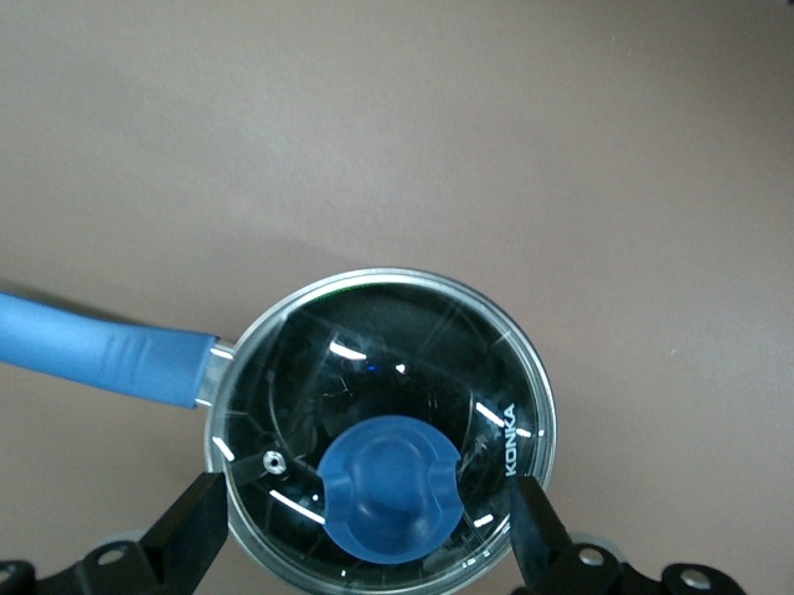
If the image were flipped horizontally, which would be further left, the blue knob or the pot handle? the blue knob
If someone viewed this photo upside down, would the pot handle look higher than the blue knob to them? no
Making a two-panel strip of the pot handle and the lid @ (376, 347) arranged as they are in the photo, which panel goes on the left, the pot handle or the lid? the pot handle
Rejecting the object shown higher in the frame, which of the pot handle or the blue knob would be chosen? the blue knob
